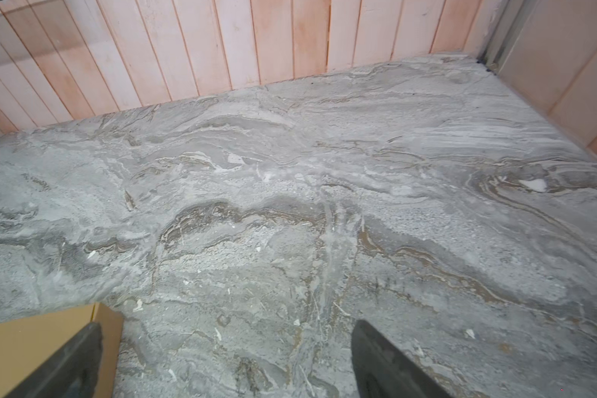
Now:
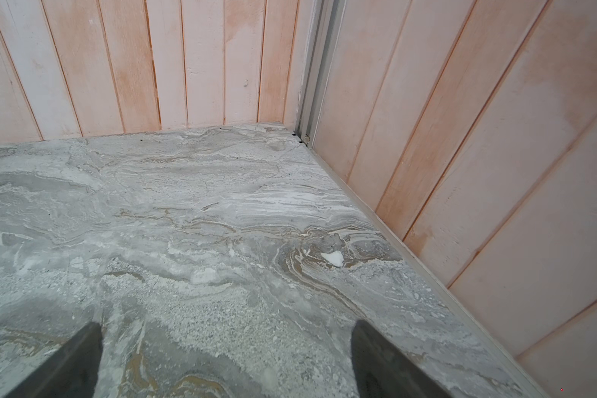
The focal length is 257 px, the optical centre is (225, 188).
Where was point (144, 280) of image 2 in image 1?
[353, 190]
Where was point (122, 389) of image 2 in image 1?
[359, 247]
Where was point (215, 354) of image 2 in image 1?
[422, 239]
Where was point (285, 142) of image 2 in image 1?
[470, 73]
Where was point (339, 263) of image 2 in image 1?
[541, 189]
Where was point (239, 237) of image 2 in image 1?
[429, 164]
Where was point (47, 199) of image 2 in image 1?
[259, 134]
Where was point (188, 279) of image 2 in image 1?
[389, 192]
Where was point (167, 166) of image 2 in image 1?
[343, 106]
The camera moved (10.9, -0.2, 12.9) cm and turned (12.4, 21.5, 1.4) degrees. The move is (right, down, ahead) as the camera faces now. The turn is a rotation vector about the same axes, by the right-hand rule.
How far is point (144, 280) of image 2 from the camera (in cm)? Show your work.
In image 1: (353, 190)
Lens distortion: small, but non-square pixels can throw off triangulation
Estimated depth ≈ 23.5 cm
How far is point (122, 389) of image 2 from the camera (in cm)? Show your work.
In image 1: (359, 247)
Lens distortion: small, but non-square pixels can throw off triangulation
Estimated depth ≈ 17.2 cm
